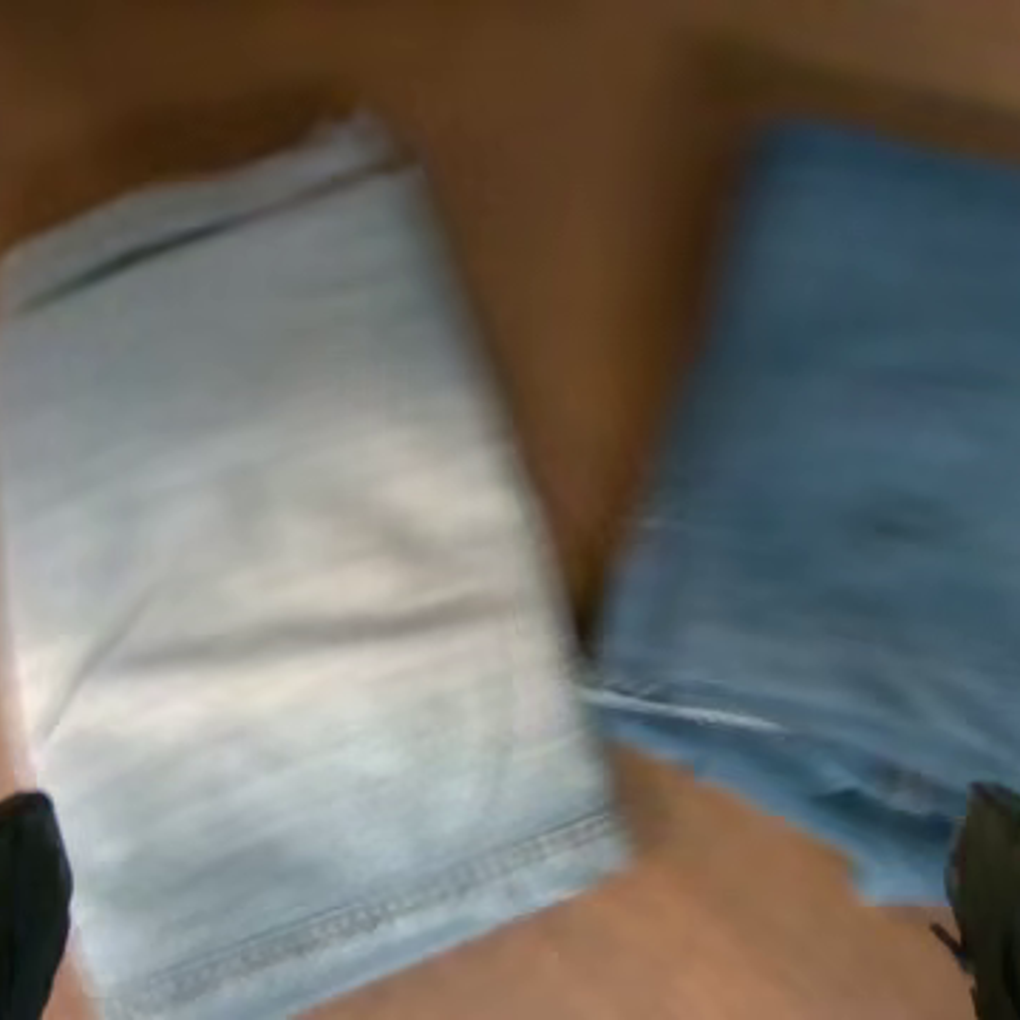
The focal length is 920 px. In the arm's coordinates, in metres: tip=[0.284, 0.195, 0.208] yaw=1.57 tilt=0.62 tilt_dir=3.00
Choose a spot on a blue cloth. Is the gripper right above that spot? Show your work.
Blue cloth: pixel (905, 613)
Going straight down, the gripper lands at: (453, 717)
Error right in the picture ≈ 0.133 m
Error up in the picture ≈ 0.031 m
Picture right, in the arm's axes = (cos(yaw), sin(yaw)) = (cos(1.57), sin(1.57)) = (0.001, 1.000)
Picture up, in the arm's axes = (-sin(yaw), cos(yaw)) = (-1.000, 0.001)
Move = error right × picture right + error up × picture up = 0.133 × (0.001, 1.000) + 0.031 × (-1.000, 0.001) = (-0.031, 0.133) m
Goal = tip + move = (0.284, 0.195) + (-0.031, 0.133) = (0.253, 0.328) m
Length of the move = √((-0.031)² + 0.133²) = 0.137 m
Lined up (within 0.02 m)? 0.137 ≥ 0.02, so no
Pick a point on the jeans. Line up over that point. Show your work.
Jeans: pixel (290, 655)
Going straight down, the gripper lands at: (453, 717)
Error right in the picture ≈ -0.048 m
Error up in the picture ≈ 0.018 m
Picture right, in the arm's axes = (cos(yaw), sin(yaw)) = (cos(1.57), sin(1.57)) = (0.001, 1.000)
Picture up, in the arm's axes = (-sin(yaw), cos(yaw)) = (-1.000, 0.001)
Move = error right × picture right + error up × picture up = -0.048 × (0.001, 1.000) + 0.018 × (-1.000, 0.001) = (-0.018, -0.048) m
Goal = tip + move = (0.284, 0.195) + (-0.018, -0.048) = (0.266, 0.147) m
Length of the move = √((-0.018)² + (-0.048)²) = 0.051 m
Lined up already (within 0.02 m)? 0.051 ≥ 0.02, so no
